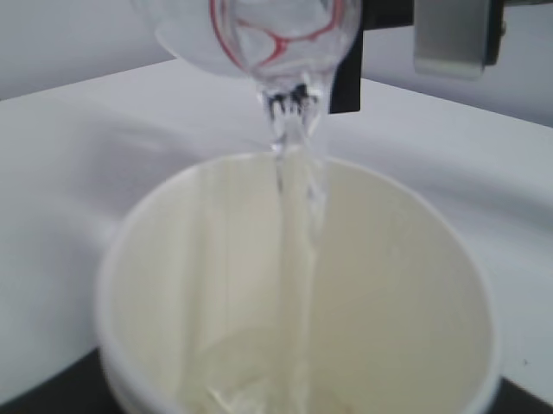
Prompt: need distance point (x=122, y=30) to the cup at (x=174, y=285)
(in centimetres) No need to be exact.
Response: About 47 centimetres.

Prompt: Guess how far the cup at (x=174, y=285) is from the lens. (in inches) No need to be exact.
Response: About 4 inches from the camera.

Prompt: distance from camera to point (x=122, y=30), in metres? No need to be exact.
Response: Close to 0.49 metres.

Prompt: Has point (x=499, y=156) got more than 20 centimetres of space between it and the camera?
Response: Yes

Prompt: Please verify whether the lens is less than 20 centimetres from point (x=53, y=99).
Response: No

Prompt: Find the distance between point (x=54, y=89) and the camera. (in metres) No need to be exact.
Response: Roughly 0.41 metres from the viewpoint.

